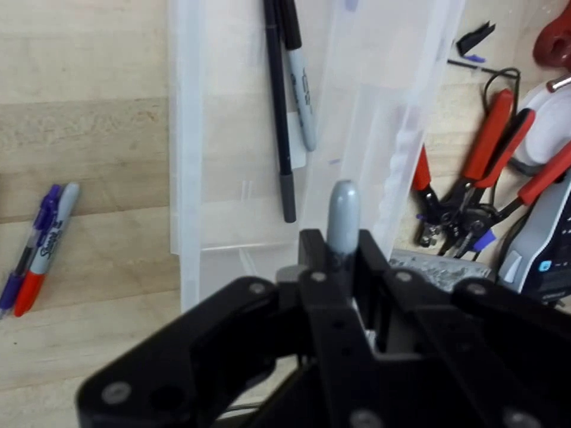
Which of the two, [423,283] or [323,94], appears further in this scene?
[323,94]

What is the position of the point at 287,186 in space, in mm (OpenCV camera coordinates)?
(1, -24, 380)

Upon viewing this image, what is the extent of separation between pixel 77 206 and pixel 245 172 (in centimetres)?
14.1

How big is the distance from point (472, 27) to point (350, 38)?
0.113m

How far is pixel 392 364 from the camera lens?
0.096m

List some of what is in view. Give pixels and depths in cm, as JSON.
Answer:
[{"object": "red-capped marker", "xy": [50, 243], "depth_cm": 33.9}, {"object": "dark pen", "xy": [278, 101], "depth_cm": 34.1}, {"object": "container", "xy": [191, 148], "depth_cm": 23.2}, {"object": "dark cap", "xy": [291, 28], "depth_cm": 31.3}]

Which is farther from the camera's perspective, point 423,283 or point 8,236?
point 8,236

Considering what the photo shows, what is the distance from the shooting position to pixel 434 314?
104 mm

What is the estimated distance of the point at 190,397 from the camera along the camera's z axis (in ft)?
0.272

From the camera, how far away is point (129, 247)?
14.79 inches

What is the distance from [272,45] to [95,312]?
284 millimetres

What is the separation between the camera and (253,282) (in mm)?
120

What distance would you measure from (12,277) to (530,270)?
53.4 cm

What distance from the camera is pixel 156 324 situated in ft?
1.407

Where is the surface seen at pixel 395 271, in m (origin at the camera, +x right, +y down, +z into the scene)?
(0.033, 0.017, 0.133)

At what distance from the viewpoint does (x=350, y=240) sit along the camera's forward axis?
161 mm

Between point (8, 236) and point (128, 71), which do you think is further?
point (8, 236)

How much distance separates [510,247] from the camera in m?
0.533
